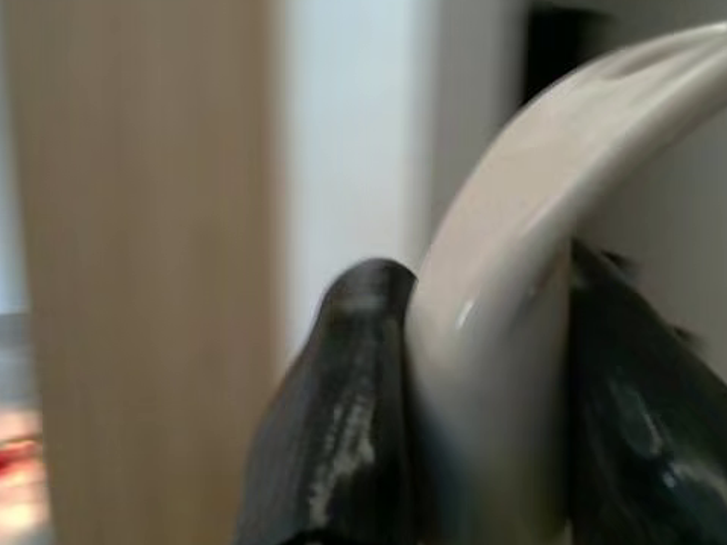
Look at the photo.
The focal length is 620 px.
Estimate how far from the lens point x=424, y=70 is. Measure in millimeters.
785 mm

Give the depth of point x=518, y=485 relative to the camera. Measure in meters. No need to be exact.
0.07 m

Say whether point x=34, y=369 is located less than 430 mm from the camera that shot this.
no

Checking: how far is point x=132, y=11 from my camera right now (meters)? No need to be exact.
0.91 m

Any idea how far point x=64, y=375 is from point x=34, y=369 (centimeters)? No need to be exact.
4 cm

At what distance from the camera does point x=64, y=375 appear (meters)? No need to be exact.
0.95 m

